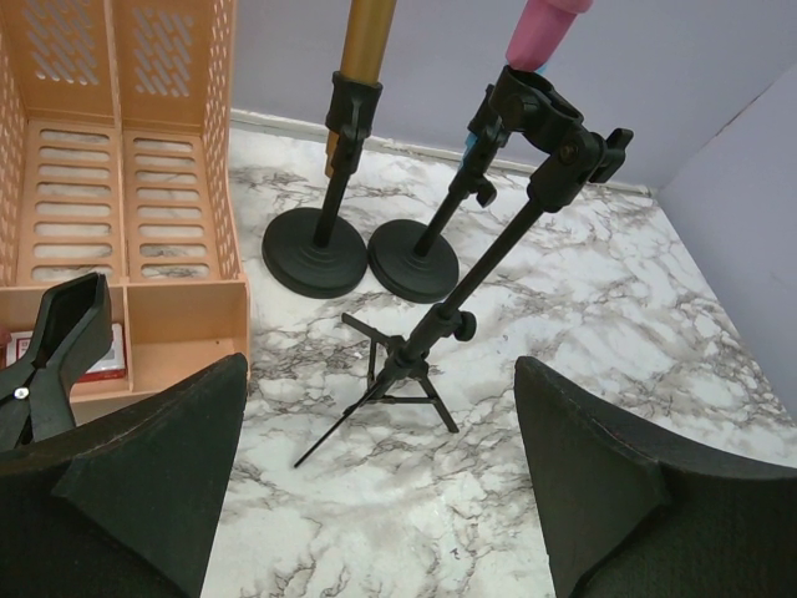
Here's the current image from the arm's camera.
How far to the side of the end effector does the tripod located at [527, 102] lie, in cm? Right: 7 centimetres.
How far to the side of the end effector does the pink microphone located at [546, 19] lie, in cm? Right: 7 centimetres.
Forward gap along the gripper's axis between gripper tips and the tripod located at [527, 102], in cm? Approximately 14 centimetres.
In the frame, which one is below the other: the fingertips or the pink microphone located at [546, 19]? The fingertips.
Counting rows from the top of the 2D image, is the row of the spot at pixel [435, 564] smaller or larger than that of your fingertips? Larger.
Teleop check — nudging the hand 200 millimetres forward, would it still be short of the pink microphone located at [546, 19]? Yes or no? No.
